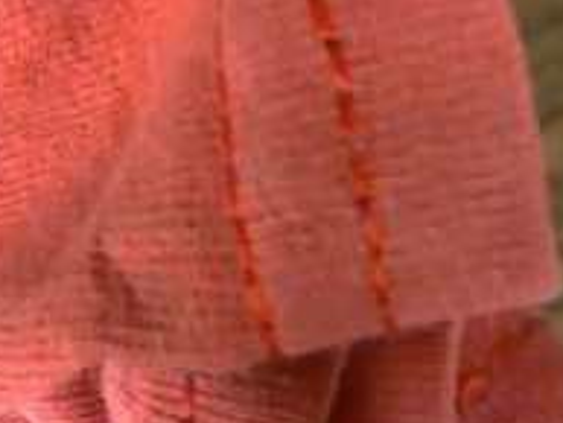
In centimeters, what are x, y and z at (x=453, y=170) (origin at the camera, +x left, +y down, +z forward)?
(-1.1, -0.3, 6.2)

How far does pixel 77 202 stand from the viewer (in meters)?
0.075

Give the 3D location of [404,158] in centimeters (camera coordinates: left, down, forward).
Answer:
(-0.8, -0.4, 6.2)

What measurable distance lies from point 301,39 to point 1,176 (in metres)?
0.031

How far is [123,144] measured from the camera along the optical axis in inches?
2.84

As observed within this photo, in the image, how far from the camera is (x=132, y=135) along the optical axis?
2.78 inches

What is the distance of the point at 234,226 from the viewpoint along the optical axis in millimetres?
65

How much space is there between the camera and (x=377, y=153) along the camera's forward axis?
6.2 centimetres

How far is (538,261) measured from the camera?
64mm

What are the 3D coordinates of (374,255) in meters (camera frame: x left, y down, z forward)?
(-0.006, 0.003, 0.065)

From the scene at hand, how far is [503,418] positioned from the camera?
81mm

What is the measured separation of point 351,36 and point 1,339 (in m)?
0.040

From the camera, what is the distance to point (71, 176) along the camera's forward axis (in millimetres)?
76

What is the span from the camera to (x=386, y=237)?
0.064m
